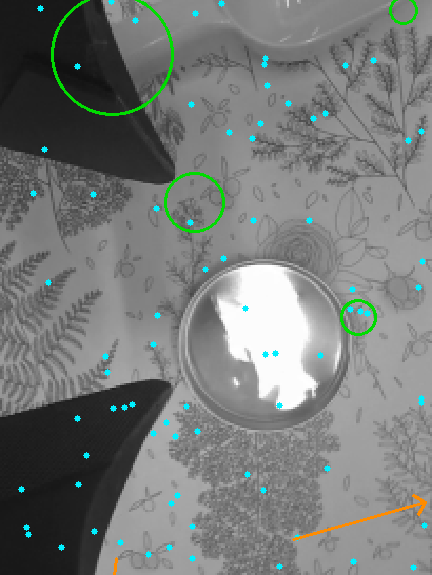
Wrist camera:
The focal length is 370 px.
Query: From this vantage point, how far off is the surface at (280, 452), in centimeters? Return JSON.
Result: {"value_cm": 20.1}
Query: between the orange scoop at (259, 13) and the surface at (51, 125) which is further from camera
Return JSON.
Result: {"value": "orange scoop at (259, 13)"}
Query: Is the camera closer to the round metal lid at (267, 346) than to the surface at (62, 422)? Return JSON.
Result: {"value": false}
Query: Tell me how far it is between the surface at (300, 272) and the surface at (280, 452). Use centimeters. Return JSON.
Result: {"value_cm": 9.6}
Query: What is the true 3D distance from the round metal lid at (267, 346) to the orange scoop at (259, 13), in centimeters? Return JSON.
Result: {"value_cm": 16.1}
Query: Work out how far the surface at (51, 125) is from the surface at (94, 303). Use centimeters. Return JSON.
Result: {"value_cm": 12.2}
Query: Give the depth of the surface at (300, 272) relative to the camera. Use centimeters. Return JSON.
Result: {"value_cm": 19.6}
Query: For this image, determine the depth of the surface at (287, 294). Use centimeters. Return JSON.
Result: {"value_cm": 19.7}
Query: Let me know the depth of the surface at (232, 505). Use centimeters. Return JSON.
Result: {"value_cm": 20.4}
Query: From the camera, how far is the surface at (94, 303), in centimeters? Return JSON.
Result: {"value_cm": 20.5}
